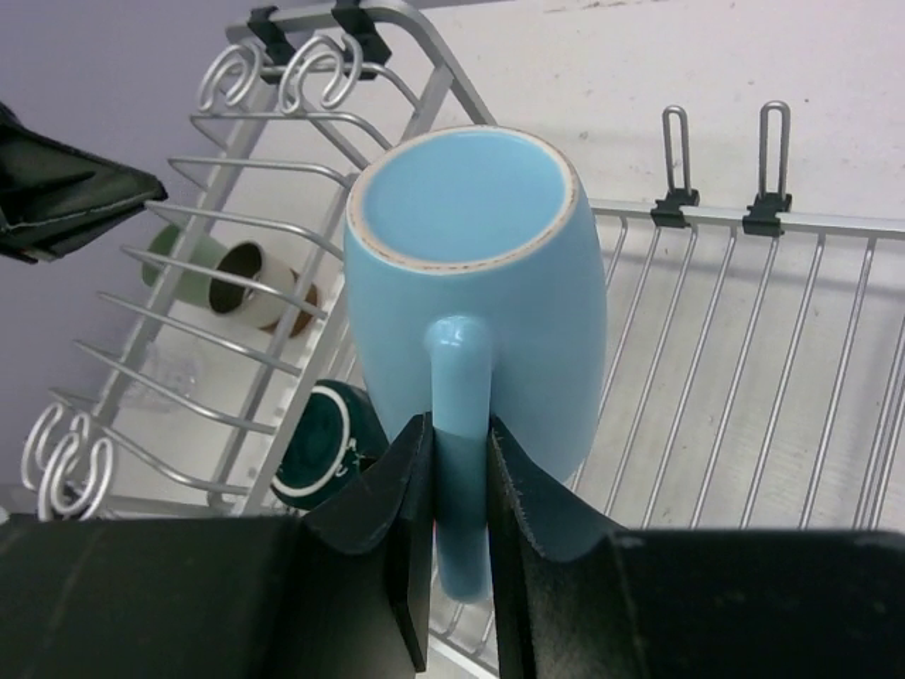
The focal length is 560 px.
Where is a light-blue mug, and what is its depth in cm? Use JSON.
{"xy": [475, 289], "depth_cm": 12.0}
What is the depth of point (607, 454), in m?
0.38
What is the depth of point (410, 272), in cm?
12.0
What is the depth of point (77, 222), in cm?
32.2
